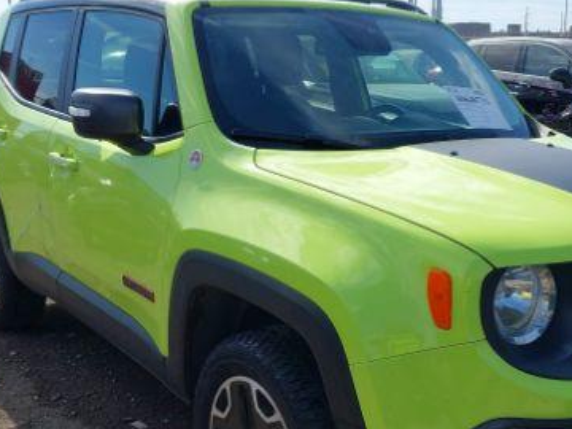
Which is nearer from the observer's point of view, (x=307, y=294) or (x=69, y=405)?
(x=307, y=294)

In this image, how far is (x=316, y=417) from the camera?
2.33 m

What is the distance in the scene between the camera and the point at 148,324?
3.20 metres

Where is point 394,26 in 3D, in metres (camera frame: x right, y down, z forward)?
(0.48, -0.84, 3.76)

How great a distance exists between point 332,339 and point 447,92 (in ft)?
5.21

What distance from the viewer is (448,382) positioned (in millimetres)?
2039

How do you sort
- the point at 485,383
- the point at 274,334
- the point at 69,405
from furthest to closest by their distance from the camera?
the point at 69,405 > the point at 274,334 > the point at 485,383

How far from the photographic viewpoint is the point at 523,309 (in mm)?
2139

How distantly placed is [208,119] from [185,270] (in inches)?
20.9

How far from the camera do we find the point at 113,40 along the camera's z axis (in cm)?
369

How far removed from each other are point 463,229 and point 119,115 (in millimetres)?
1363

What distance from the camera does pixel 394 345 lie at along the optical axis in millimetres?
2087

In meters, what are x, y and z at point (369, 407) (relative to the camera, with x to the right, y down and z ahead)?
(0.21, 0.49, 2.13)

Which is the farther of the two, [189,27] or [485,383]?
[189,27]

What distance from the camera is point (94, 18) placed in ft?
12.8

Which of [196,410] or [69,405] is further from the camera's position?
[69,405]

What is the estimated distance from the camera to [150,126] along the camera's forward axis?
129 inches

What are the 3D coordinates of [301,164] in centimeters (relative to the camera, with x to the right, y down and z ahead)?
(5, -16, 266)

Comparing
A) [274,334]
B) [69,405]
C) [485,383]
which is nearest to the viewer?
[485,383]

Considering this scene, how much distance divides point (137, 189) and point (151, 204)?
129 millimetres

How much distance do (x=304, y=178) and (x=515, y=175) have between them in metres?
0.66

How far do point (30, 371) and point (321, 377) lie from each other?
260cm

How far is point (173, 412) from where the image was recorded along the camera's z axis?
3.93 meters
